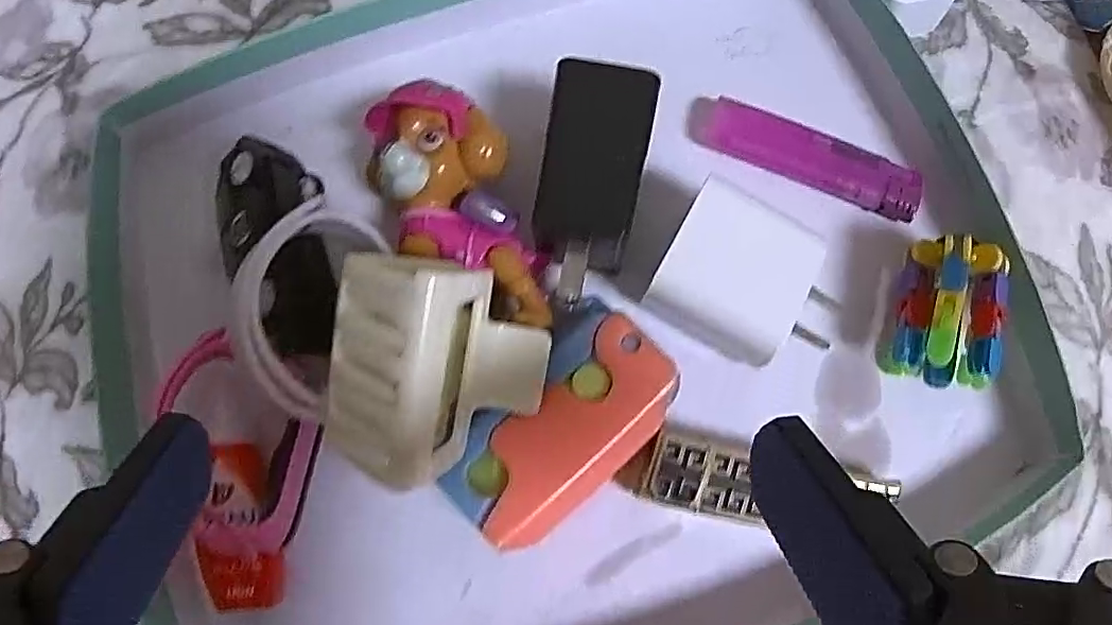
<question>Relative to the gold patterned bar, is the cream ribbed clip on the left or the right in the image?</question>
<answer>left</answer>
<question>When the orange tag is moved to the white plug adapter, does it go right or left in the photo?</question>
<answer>right</answer>
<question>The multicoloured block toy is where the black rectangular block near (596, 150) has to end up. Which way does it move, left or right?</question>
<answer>right</answer>
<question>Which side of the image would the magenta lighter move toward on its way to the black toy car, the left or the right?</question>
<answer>left</answer>
